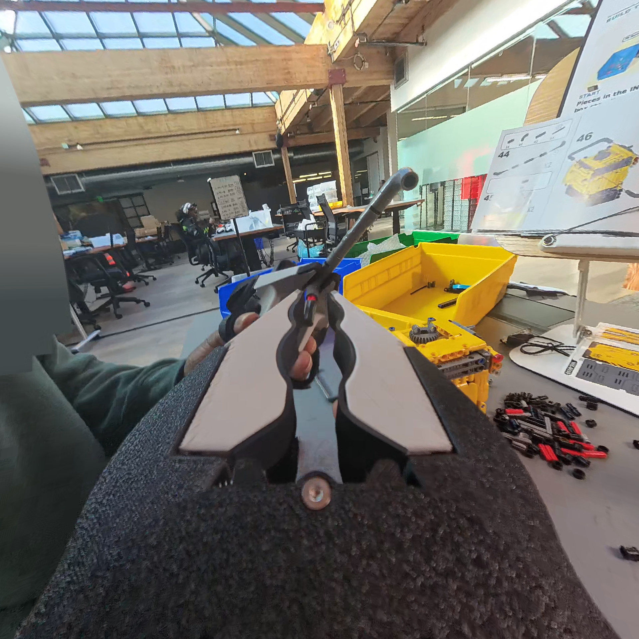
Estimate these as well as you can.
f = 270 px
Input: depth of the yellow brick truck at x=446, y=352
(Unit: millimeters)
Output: 241 millimeters
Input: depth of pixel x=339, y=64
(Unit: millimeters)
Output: 4633 millimeters
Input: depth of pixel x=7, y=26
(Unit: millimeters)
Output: 3743 millimeters
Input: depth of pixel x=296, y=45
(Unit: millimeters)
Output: 4404 millimeters
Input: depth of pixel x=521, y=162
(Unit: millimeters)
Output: 335 millimeters
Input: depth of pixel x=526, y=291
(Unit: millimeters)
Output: 572 millimeters
